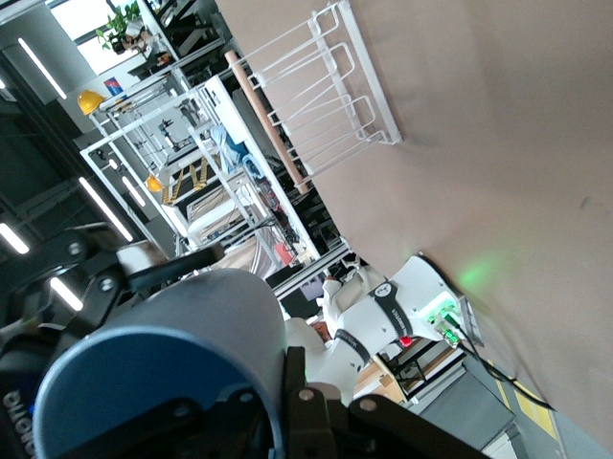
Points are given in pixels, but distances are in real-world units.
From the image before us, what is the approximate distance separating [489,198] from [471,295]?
0.305 meters

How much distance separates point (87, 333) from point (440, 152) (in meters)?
0.499

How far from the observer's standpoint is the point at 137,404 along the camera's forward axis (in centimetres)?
16.4

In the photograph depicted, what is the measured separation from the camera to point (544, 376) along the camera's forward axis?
655 millimetres

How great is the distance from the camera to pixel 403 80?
0.528m

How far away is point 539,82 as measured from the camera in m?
0.336

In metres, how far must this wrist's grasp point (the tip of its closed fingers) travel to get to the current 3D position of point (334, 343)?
0.682

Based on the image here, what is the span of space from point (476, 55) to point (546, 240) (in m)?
0.235

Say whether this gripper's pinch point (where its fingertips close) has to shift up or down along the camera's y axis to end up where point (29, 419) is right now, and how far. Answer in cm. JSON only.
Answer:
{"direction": "down", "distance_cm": 4.3}

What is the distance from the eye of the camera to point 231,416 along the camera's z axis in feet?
0.350

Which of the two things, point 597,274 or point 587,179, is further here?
point 597,274

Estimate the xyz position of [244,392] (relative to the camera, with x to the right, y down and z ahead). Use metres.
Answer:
(-0.021, 0.052, 0.118)

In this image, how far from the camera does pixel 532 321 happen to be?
0.585 metres

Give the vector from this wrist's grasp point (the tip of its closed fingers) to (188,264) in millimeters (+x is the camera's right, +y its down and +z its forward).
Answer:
(-55, -41, 38)

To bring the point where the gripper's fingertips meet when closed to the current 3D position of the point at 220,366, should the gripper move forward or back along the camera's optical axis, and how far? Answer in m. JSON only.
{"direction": "forward", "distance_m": 0.023}

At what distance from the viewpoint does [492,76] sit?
1.248 feet

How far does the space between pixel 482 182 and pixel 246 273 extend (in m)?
0.421

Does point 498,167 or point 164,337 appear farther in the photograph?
point 498,167

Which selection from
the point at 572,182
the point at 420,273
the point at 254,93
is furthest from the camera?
the point at 420,273

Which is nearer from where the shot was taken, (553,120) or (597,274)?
(553,120)

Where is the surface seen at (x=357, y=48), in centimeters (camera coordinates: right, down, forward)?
(7.6, -28.6, 57.5)

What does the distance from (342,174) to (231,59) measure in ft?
1.767

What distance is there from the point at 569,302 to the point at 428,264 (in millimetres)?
342

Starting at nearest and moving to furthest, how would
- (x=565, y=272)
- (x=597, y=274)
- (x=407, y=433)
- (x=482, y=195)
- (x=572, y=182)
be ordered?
(x=407, y=433), (x=572, y=182), (x=597, y=274), (x=565, y=272), (x=482, y=195)

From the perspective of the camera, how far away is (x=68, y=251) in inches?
8.04

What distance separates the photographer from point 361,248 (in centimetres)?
136.3

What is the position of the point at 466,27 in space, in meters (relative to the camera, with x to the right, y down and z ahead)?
(0.160, -0.207, 0.373)
